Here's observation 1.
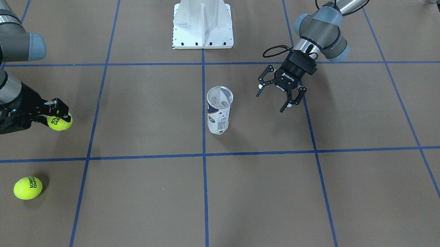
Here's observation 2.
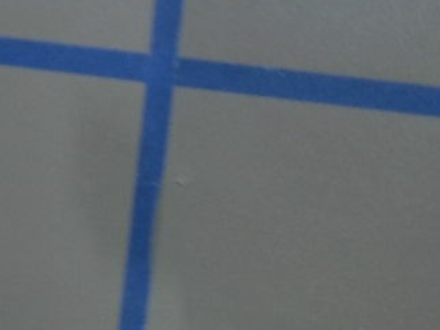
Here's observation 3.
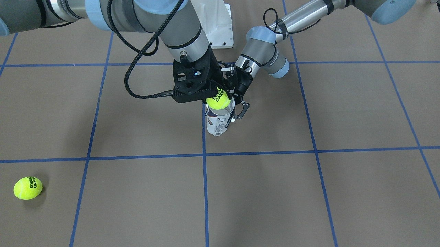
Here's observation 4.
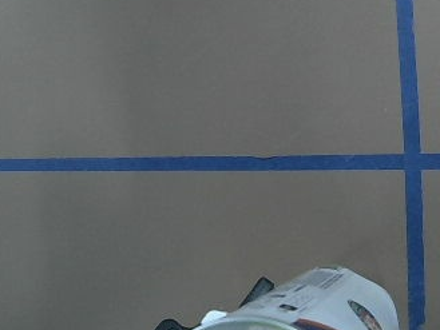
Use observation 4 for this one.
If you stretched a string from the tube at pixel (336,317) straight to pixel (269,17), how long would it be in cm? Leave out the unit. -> 23.2
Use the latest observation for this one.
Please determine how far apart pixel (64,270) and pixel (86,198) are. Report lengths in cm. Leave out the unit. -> 5.9
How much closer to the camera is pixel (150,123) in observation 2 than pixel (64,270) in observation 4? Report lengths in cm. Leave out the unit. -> 24.6
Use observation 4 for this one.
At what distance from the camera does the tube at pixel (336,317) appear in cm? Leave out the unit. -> 25.7
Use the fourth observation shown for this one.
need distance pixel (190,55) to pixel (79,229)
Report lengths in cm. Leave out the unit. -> 15.6
